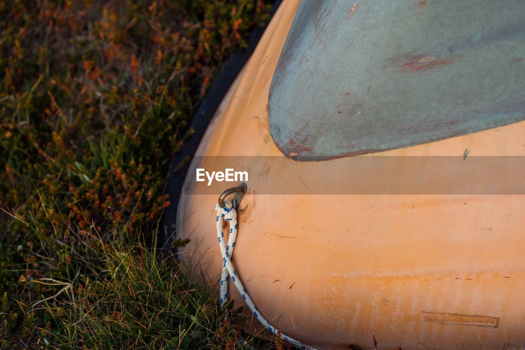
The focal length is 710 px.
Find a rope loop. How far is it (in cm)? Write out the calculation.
Position in the image: (232, 273)
Endpoints: (215, 204), (297, 347)
Apparent span = √((297 − 215)² + (347 − 204)²) = 165 px
Real span ≈ 27.0 cm
Distance from the camera = focal length × real span ÷ apparent span = 710 × 27.0 ÷ 165 = 116.2 cm
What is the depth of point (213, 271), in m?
1.219
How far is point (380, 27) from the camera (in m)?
1.002
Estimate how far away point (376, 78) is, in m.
1.016
